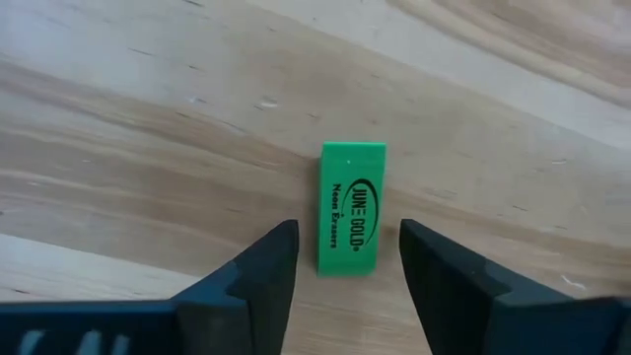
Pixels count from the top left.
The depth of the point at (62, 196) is 0.095 metres.
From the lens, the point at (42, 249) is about 0.099 metres away.
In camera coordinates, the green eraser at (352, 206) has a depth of 0.100 metres.
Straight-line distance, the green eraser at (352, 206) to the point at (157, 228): 0.063 metres.
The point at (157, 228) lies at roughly 0.102 metres from the camera.
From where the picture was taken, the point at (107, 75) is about 0.087 metres away.
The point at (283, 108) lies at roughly 0.096 metres from the camera.
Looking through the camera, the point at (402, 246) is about 0.104 metres away.
